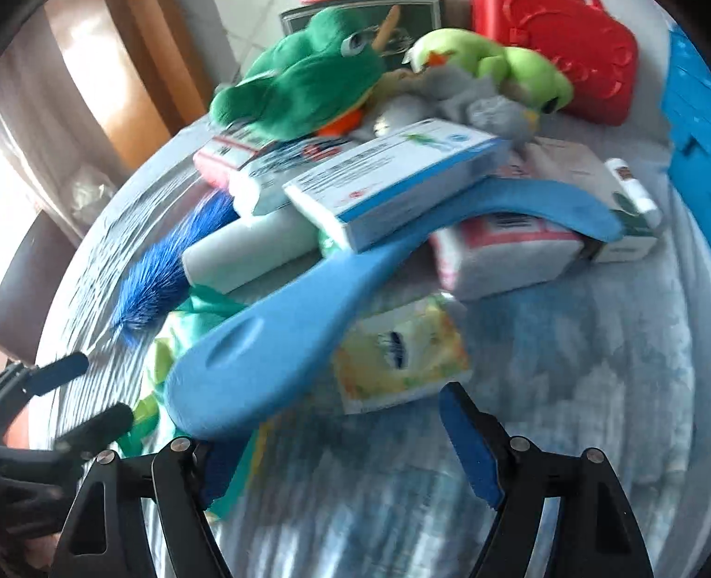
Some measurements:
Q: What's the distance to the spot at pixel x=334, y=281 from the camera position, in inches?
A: 4.9 inches
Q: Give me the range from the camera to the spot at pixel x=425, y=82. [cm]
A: 17.5 centimeters
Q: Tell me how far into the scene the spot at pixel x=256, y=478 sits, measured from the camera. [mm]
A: 132 millimeters
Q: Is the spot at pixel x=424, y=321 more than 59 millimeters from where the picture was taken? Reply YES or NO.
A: YES
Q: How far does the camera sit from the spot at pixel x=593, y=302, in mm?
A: 151 millimeters
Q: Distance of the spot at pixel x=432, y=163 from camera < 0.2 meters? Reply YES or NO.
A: YES
